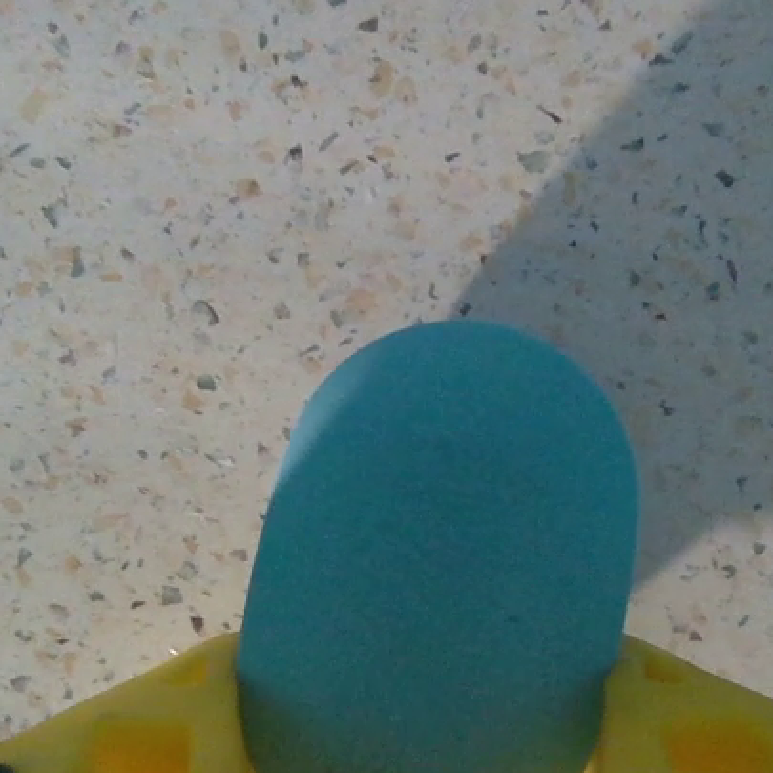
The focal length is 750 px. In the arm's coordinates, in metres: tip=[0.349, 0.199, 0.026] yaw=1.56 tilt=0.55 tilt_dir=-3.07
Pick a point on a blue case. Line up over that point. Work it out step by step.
Blue case: pixel (441, 554)
Spot straight below the gripper: (426, 686)
Error right in the picture ~ 0.003 m
Error up in the picture ~ 0.018 m
Picture right, in the arm's axes = (cos(yaw), sin(yaw)) = (cos(1.56), sin(1.56)) = (0.011, 1.000)
Picture up, in the arm's axes = (-sin(yaw), cos(yaw)) = (-1.000, 0.011)
Move = error right * picture right + error up * picture up = 0.003 * (0.011, 1.000) + 0.018 * (-1.000, 0.011) = (-0.018, 0.003) m
New position = tip + move = (0.349, 0.199) + (-0.018, 0.003) = (0.331, 0.202) m
Distance to move = sqrt((-0.018)**2 + 0.003**2) = 0.018 m
Already lined up (within 0.02 m)? 0.018 < 0.02, so yes
